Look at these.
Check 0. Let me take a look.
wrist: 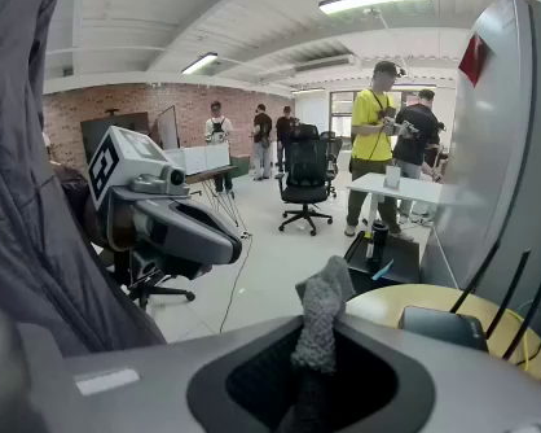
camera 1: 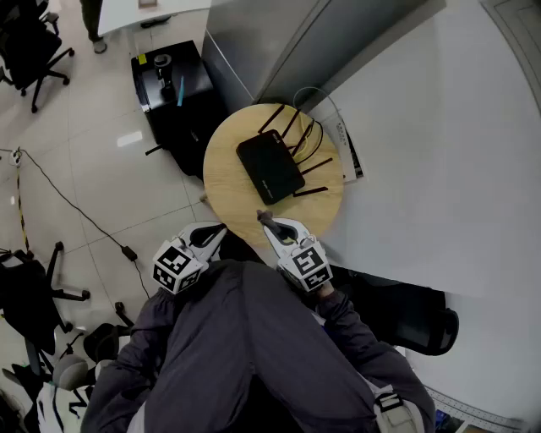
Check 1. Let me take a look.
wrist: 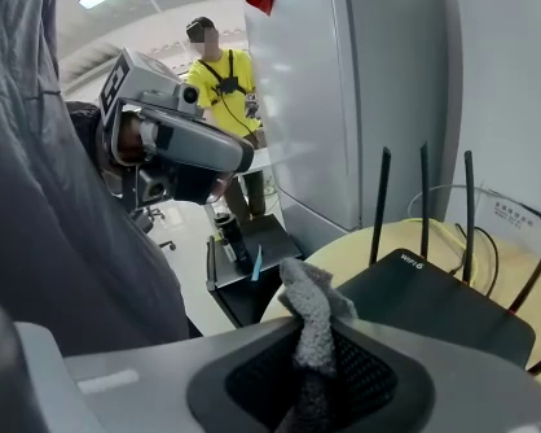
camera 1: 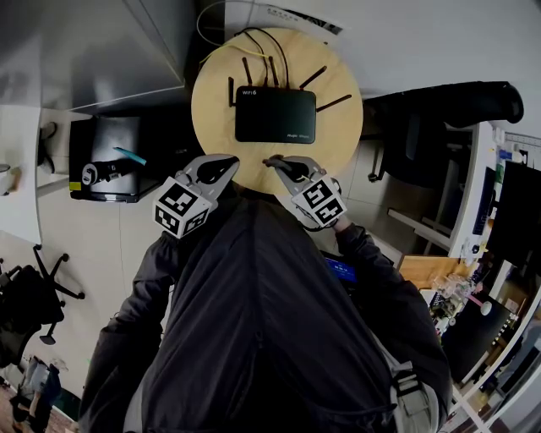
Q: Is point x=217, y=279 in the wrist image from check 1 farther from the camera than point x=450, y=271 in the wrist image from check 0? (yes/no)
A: yes
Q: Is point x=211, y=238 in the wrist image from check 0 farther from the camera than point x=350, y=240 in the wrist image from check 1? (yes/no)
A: no
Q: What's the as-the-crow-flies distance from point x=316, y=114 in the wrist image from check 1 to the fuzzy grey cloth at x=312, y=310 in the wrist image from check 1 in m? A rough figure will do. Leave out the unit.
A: 0.5
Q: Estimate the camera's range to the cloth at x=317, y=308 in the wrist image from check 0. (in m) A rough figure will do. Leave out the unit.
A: 0.1
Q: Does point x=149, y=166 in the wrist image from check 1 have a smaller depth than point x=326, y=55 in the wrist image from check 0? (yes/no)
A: yes
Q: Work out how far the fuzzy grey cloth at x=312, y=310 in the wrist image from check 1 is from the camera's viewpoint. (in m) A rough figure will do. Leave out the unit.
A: 0.1
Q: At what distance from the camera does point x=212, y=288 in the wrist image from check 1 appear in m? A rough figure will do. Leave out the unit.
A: 0.7
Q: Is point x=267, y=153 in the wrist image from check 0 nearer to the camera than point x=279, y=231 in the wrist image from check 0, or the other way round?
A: point x=279, y=231 in the wrist image from check 0
